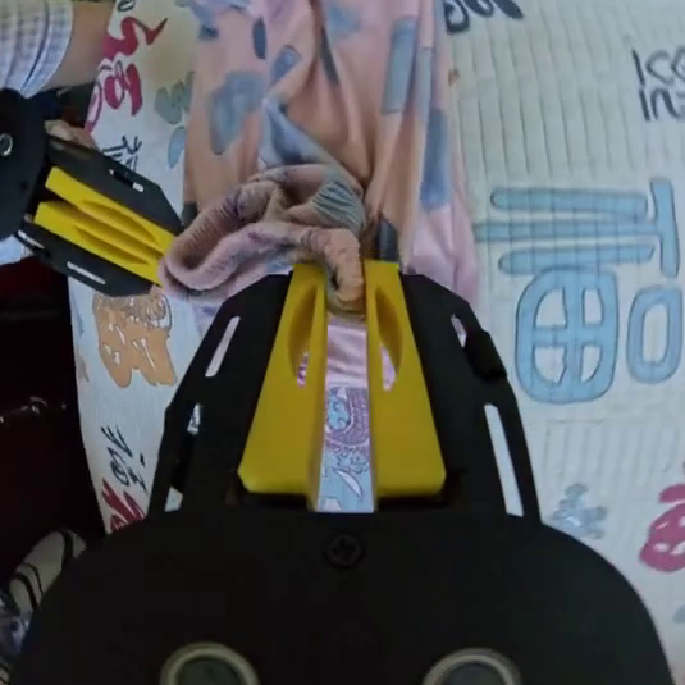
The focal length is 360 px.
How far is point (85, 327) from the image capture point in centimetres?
38.8

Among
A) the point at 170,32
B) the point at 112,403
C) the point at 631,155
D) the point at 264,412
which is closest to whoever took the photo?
the point at 264,412

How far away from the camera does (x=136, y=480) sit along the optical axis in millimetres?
400

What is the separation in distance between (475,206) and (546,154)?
5.2cm

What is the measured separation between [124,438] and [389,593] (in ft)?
1.45

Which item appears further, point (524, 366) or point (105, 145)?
point (105, 145)

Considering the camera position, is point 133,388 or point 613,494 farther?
point 133,388

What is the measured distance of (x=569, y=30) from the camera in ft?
0.44

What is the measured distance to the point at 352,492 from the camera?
0.852ft

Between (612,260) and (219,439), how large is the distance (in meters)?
0.20

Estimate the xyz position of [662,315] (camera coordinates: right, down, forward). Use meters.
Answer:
(0.178, -0.006, 0.152)

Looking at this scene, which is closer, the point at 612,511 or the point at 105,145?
the point at 612,511

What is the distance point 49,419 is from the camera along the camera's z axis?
491 millimetres

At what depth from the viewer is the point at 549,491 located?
19.9 cm

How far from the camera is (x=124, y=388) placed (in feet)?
1.20

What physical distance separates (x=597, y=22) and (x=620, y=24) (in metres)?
0.02

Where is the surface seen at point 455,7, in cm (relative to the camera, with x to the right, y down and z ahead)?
(7.4, -21.2, 15.7)

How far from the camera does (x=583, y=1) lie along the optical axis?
0.12m

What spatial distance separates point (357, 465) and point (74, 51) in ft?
1.88

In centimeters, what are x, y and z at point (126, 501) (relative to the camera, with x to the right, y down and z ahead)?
(-29.2, 22.8, 42.8)

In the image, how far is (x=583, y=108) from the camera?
0.476ft

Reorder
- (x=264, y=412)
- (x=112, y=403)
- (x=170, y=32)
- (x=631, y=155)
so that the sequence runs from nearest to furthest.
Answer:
(x=264, y=412) → (x=631, y=155) → (x=170, y=32) → (x=112, y=403)

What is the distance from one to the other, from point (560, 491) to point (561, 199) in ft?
0.58
